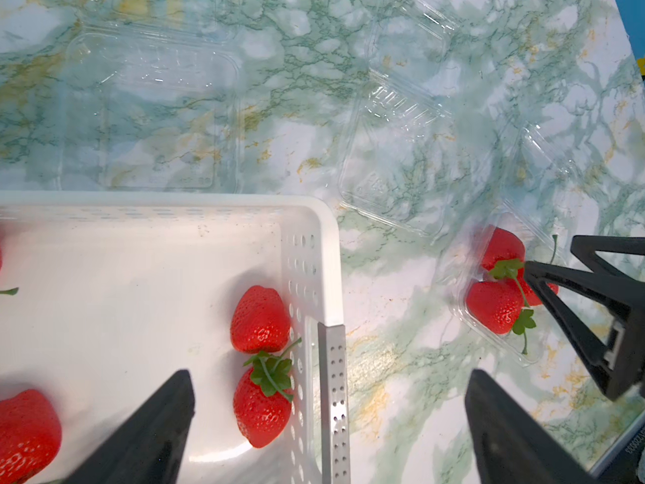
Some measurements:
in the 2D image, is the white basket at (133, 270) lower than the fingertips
no
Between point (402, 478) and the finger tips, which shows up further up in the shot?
the finger tips
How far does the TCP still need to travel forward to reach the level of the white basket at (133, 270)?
114mm
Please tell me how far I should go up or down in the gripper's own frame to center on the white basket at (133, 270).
50mm down
